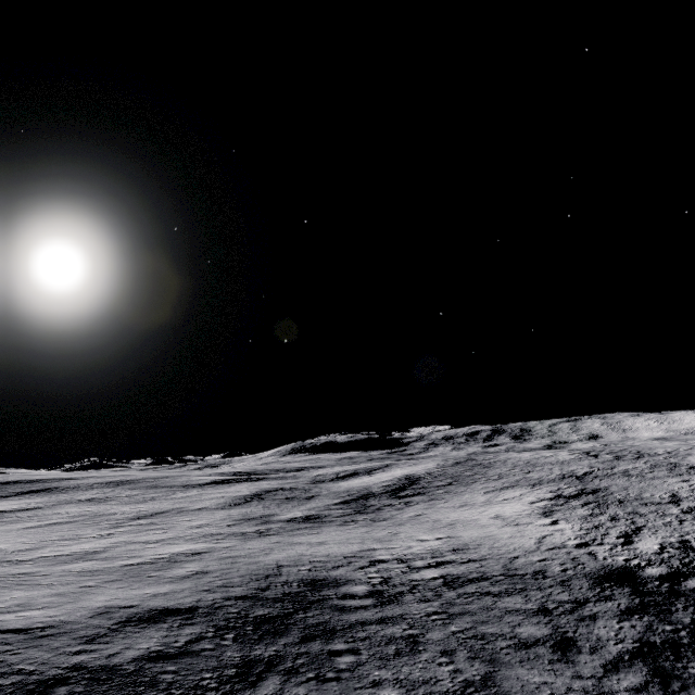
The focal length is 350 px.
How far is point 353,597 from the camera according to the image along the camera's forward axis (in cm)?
1341

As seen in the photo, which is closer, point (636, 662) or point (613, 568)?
point (636, 662)

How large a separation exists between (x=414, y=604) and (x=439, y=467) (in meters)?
45.5

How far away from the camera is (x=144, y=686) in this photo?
27.0 feet

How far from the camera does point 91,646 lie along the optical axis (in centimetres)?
974

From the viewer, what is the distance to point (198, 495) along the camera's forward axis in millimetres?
45438

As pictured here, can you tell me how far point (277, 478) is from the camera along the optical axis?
6638 centimetres

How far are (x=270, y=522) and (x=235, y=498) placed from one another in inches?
625

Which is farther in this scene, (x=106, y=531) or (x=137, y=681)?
(x=106, y=531)

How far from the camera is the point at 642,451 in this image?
5159 cm

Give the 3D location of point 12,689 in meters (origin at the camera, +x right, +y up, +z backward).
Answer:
(-7.54, -7.69, -7.82)

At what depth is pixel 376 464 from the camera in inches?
2972

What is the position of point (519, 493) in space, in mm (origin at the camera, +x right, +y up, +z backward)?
(17042, -14461, -34406)

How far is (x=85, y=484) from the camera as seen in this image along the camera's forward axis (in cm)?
6353

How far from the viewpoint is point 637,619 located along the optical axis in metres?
11.4

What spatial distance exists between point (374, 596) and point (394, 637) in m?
2.99

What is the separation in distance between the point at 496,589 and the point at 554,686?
574cm

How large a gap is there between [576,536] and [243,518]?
24.2 metres

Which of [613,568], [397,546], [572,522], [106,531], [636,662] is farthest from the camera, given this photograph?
[106,531]

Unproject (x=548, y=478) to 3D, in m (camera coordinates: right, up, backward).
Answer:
(22.72, -14.76, -39.19)

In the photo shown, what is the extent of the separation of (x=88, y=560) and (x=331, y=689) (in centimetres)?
1633

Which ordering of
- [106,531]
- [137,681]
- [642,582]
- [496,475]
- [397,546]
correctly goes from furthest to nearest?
1. [496,475]
2. [106,531]
3. [397,546]
4. [642,582]
5. [137,681]
